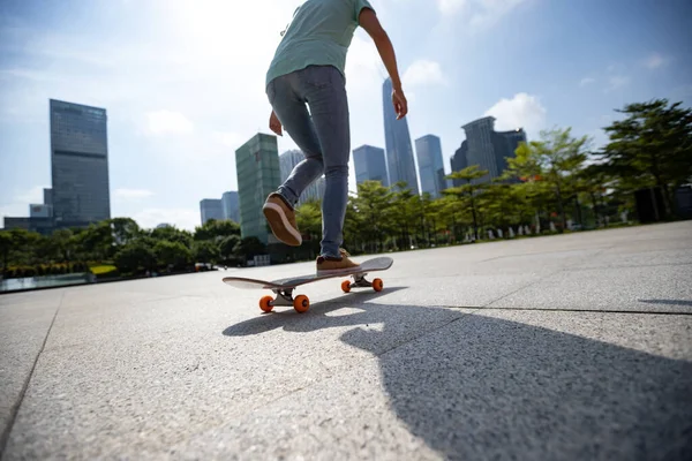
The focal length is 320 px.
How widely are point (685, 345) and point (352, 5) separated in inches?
84.2

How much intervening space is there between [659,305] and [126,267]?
4136cm

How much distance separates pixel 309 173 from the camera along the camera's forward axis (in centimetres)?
203

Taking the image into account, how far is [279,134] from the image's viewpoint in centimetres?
252

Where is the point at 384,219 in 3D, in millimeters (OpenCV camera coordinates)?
(3718, -1054, 30594)

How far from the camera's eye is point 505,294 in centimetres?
146

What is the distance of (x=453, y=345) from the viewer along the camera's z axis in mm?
800

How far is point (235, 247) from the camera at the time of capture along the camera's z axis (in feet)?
149

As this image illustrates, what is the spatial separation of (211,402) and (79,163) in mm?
103281

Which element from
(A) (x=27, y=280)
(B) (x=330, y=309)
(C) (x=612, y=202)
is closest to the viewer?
(B) (x=330, y=309)

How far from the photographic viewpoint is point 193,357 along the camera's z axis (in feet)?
3.12

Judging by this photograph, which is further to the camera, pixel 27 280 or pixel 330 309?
pixel 27 280

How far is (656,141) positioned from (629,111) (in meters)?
2.31

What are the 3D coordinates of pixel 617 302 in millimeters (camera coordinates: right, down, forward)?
(892, 237, 1044)

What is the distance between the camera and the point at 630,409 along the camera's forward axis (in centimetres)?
42

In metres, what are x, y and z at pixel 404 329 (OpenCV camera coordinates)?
(0.19, 0.32, 1.03)

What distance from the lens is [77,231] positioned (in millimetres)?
50500

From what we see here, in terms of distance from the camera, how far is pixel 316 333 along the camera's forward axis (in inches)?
43.1

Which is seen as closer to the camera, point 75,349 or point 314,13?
point 75,349

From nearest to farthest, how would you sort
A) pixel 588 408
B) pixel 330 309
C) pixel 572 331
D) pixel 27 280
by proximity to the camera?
pixel 588 408 → pixel 572 331 → pixel 330 309 → pixel 27 280

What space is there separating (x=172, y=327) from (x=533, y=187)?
27.1 m

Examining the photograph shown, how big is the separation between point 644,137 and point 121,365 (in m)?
26.3

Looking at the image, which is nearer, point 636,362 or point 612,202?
point 636,362
